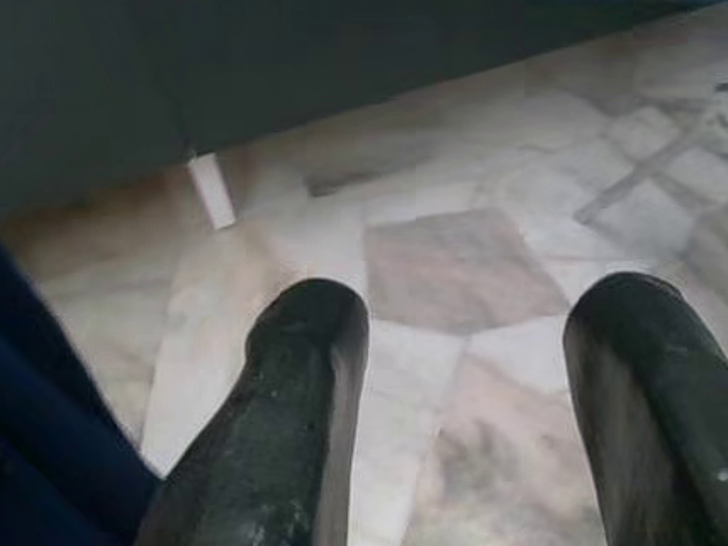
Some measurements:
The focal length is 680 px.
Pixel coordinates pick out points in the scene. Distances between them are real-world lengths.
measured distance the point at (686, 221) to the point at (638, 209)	0.07 m
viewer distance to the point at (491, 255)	1.01 m
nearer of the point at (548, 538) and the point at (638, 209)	The point at (548, 538)
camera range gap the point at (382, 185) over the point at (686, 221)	0.15 m
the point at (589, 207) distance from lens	1.04 m
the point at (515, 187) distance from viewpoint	1.10 m
